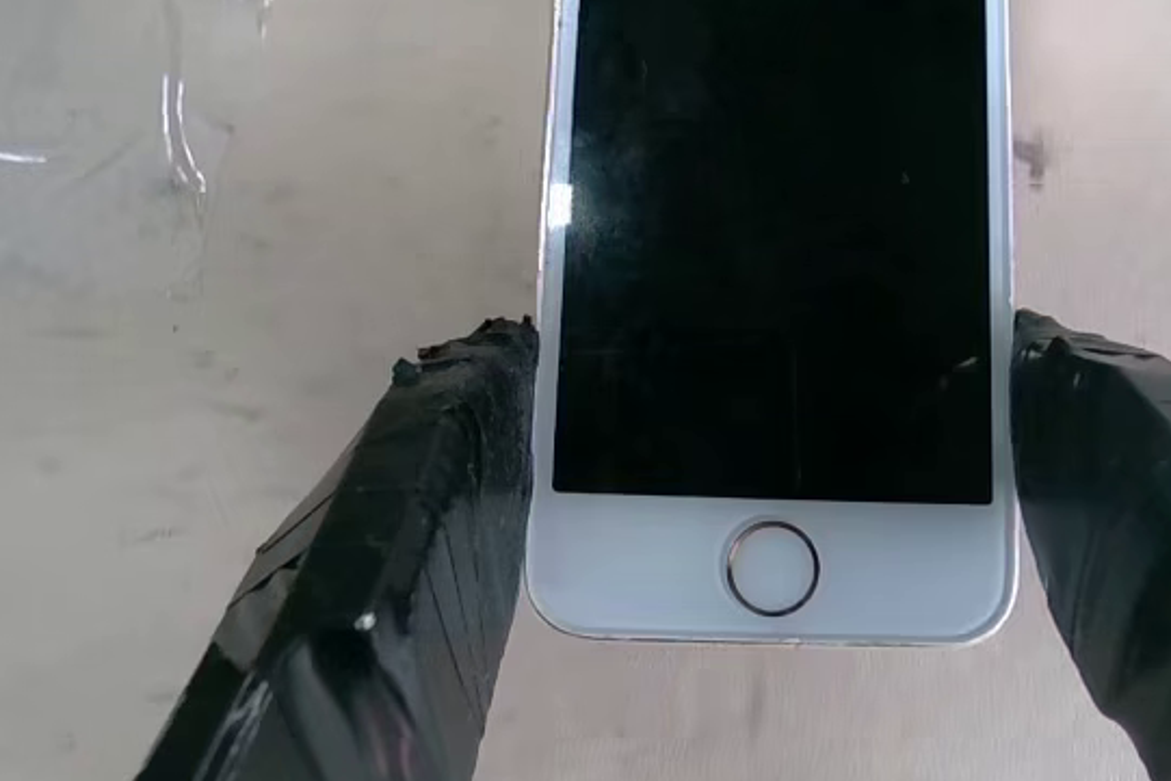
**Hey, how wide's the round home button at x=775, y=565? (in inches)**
Maybe 0.4 inches.

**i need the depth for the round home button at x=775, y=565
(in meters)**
Somewhere near 0.094 meters.

